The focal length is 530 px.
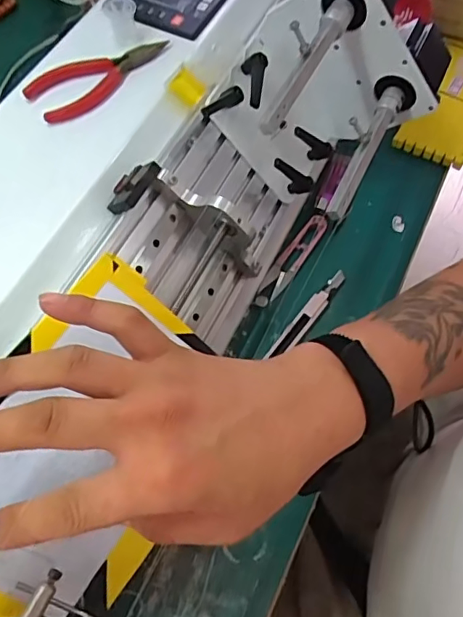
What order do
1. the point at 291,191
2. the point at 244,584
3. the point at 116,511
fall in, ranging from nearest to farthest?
the point at 116,511 < the point at 244,584 < the point at 291,191

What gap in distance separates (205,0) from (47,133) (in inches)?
7.88

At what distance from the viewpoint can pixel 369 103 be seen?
47.6 centimetres

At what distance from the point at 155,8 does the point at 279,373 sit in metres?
0.37

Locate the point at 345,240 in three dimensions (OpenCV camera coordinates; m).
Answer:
(0.116, -0.069, 0.535)

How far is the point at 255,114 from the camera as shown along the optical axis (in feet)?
1.44

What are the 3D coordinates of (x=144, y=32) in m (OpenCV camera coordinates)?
(-0.076, -0.244, 0.476)

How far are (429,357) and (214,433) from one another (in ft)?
0.55

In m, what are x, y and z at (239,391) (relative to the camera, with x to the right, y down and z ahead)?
(0.005, 0.044, 0.280)

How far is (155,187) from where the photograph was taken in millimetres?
414

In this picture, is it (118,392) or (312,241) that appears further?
(312,241)

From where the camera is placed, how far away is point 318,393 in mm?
297

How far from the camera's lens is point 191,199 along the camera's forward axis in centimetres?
41.1

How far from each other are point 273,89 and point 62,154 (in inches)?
7.98

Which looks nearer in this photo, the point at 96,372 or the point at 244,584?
the point at 96,372

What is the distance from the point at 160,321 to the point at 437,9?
1.801 feet

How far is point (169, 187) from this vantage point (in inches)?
16.01

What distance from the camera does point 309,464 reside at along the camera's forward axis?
28.7 centimetres

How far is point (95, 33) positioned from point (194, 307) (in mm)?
252

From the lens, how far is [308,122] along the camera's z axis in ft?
1.68

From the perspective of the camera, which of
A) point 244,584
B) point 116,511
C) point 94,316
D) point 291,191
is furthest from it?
point 291,191

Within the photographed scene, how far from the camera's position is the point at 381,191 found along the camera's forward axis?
1.852ft

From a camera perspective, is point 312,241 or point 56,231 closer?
point 56,231
